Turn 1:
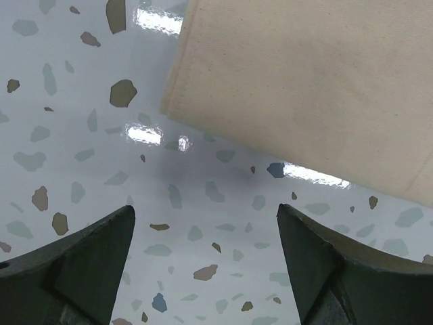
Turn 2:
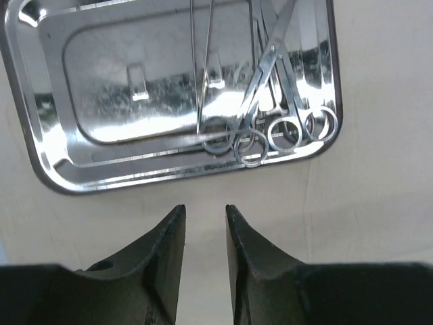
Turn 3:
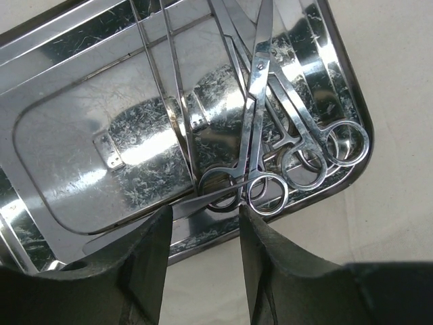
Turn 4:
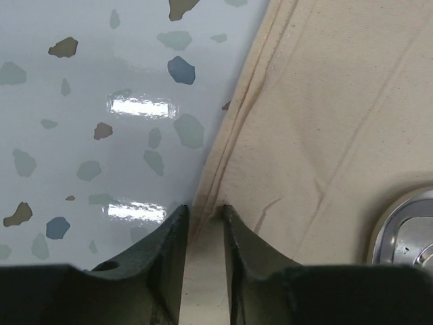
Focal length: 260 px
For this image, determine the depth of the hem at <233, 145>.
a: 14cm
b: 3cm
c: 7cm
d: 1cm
a
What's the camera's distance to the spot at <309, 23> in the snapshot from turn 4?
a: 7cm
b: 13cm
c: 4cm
b
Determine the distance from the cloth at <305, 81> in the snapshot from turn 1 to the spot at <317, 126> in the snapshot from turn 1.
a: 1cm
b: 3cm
b
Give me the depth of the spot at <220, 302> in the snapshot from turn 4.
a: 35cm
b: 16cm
b
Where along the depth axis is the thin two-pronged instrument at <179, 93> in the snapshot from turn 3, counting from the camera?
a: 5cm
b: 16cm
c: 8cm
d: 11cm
b
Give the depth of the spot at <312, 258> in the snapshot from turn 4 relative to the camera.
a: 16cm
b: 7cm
a
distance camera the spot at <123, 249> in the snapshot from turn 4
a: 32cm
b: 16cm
b
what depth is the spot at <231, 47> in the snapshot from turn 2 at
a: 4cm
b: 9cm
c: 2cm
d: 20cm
d
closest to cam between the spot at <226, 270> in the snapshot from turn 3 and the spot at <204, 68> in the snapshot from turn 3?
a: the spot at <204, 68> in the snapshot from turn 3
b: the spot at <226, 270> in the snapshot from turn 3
a
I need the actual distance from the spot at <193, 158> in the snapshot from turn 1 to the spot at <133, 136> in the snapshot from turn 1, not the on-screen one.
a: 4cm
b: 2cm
a
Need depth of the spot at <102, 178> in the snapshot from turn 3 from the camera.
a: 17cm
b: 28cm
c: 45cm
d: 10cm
a
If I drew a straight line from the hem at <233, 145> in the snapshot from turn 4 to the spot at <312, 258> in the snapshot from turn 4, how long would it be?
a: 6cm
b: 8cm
b
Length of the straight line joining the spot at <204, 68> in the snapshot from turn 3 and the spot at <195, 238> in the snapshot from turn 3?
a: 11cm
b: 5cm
a
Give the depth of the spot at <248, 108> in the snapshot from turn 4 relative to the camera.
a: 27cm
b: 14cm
b
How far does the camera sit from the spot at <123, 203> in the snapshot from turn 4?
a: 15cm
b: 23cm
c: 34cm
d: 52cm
a
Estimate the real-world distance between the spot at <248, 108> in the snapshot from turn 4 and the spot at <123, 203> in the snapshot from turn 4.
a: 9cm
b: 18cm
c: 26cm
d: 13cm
a
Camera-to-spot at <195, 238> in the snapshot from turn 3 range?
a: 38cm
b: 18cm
b
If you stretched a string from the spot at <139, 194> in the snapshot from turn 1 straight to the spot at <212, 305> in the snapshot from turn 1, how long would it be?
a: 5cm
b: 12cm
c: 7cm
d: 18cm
b
